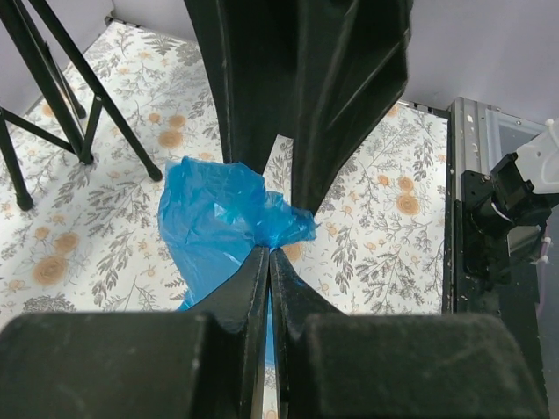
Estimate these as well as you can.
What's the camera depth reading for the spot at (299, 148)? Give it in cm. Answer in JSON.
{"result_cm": 12.7}
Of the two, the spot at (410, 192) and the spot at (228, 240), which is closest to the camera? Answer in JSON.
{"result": "spot at (228, 240)"}
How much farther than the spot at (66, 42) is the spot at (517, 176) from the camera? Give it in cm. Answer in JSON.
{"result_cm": 11.8}
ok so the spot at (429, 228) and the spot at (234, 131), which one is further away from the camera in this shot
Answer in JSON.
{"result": "spot at (429, 228)"}
